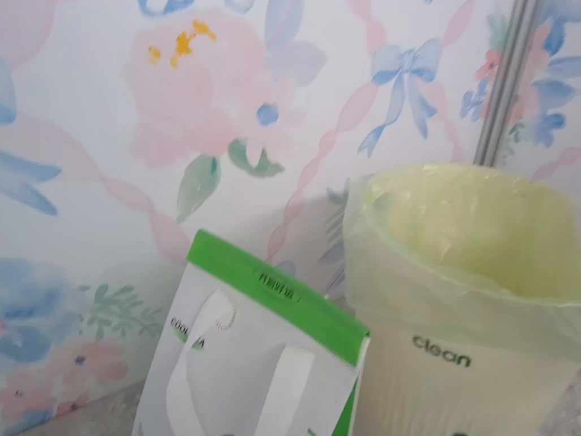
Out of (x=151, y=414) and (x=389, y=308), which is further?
(x=151, y=414)

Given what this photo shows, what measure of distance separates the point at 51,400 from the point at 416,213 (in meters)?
0.515

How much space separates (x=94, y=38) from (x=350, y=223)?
296mm

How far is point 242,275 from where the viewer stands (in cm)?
35.2

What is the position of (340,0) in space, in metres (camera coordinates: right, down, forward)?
(0.069, -0.263, 0.500)

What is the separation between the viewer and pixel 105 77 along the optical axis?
419 mm

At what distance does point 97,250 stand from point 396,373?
364 mm

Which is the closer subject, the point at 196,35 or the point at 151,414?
the point at 151,414

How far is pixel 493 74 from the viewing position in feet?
2.256

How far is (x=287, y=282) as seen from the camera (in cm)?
32.7

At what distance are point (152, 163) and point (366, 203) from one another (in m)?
0.258

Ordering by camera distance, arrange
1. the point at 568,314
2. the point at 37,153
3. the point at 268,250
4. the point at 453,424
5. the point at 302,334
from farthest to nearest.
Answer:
the point at 268,250 → the point at 37,153 → the point at 453,424 → the point at 302,334 → the point at 568,314

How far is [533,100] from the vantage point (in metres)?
0.658

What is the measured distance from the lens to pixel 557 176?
642 mm

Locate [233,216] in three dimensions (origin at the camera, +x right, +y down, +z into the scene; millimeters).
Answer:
(-75, 0, 551)

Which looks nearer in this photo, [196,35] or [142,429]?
[142,429]

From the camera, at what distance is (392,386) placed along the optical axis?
365 millimetres

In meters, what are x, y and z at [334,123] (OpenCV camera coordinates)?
(0.069, -0.130, 0.571)

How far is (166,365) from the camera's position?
383 millimetres

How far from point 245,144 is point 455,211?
0.289m

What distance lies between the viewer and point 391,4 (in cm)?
53.4

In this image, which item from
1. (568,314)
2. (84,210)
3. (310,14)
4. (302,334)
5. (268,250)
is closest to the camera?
(568,314)

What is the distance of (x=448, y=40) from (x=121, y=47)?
18.92 inches
